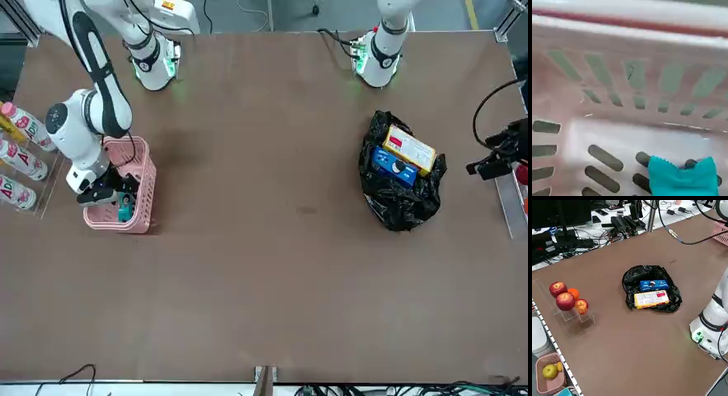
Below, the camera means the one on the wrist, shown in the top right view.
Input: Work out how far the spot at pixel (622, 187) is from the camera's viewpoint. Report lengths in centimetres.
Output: Roughly 22.9cm.
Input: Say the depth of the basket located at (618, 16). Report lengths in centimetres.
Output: Roughly 9.1cm.
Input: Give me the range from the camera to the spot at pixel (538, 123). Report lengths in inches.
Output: Roughly 7.3in.
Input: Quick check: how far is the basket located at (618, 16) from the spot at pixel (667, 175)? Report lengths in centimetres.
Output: Roughly 14.1cm.
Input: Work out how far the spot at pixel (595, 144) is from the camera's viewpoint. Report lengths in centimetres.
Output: Roughly 23.5cm.
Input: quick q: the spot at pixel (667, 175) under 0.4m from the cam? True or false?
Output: True.
